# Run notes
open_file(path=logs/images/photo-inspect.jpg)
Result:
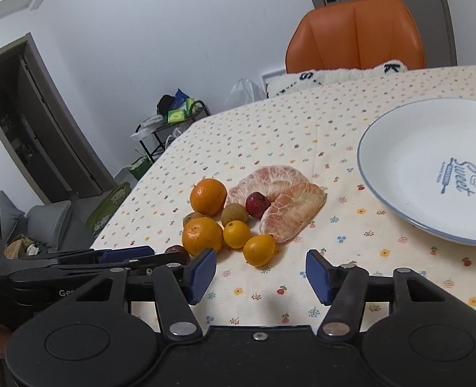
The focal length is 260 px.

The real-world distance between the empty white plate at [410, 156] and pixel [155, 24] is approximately 2.03 m.
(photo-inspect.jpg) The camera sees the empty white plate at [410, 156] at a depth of 0.22 m.
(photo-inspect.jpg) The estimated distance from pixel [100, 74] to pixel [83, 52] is 0.31 m.
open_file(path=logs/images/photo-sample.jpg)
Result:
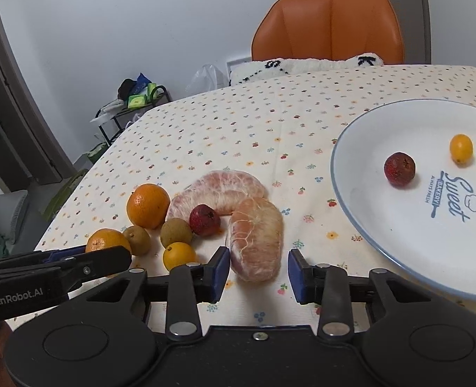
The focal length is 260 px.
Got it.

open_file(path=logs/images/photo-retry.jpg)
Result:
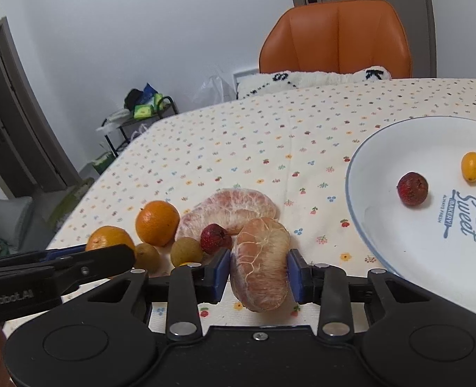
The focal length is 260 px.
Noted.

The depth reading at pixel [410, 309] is 0.06 m.
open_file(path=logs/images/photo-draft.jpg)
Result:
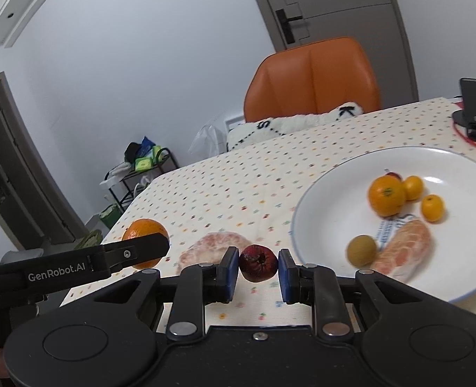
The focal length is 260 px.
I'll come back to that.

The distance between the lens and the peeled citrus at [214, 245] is 0.29 m.
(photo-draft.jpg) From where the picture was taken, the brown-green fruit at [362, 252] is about 0.19 m away.
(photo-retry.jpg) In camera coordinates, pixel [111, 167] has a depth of 0.44 m.
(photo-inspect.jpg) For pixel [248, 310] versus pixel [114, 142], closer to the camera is pixel [248, 310].
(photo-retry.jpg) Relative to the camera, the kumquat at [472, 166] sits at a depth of 0.15 m.
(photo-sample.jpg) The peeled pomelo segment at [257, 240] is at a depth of 0.17 m.
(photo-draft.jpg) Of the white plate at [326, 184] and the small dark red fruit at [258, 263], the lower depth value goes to the small dark red fruit.
